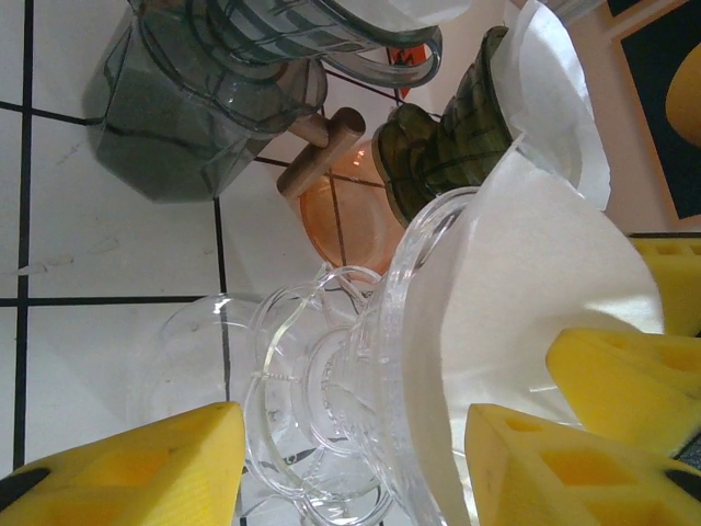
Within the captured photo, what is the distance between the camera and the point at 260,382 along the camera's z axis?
0.266 m

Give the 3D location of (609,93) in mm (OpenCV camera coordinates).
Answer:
(429, -282, 705)

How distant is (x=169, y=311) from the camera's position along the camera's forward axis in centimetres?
24.1

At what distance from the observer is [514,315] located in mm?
113

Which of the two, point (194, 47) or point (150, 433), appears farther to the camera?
point (194, 47)

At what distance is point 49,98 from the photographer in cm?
22.9

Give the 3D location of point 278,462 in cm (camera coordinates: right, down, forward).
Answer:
(-4.0, 11.5, 25.1)

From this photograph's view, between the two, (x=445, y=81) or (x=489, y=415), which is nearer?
(x=489, y=415)

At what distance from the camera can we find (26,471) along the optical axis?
0.064 m

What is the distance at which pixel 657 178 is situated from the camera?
650 mm

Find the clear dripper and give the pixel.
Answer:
[329, 385]

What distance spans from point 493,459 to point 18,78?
277 mm

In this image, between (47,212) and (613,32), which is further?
(613,32)

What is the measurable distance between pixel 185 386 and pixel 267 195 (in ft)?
0.450

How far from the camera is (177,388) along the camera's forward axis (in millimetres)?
234

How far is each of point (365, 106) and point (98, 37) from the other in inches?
8.66

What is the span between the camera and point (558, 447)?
0.233 feet

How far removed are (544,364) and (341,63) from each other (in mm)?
149
